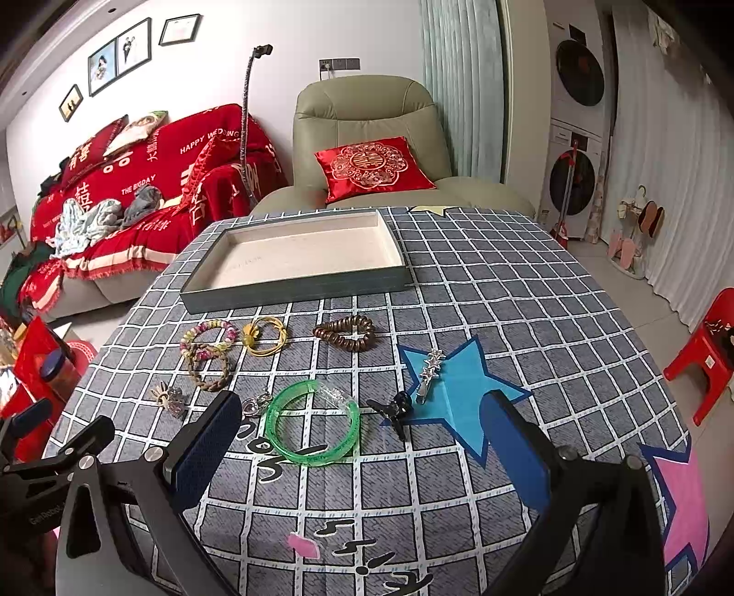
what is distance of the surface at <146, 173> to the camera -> 1.232 m
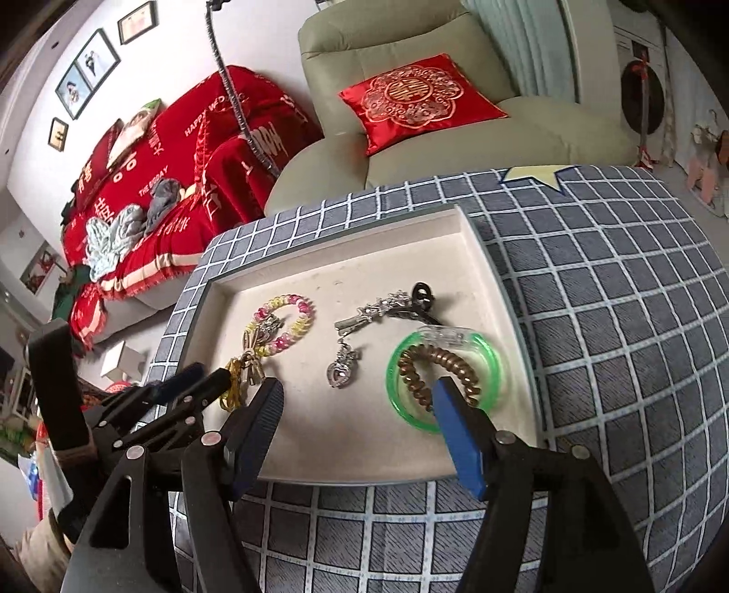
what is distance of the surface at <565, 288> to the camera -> 0.180 m
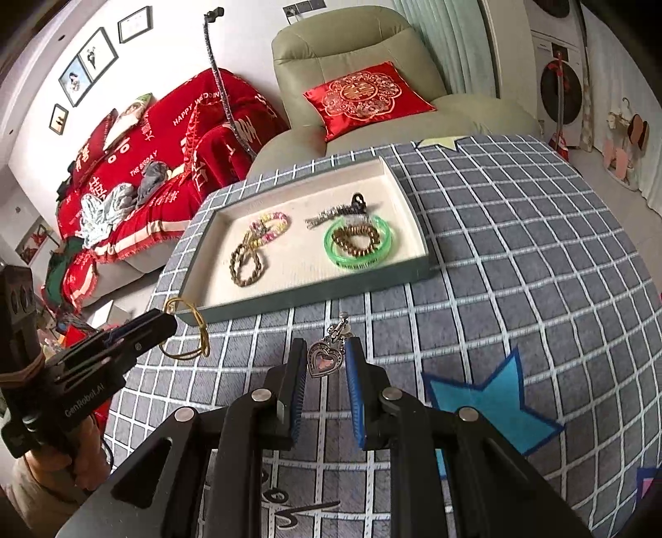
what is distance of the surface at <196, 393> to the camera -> 0.233 m
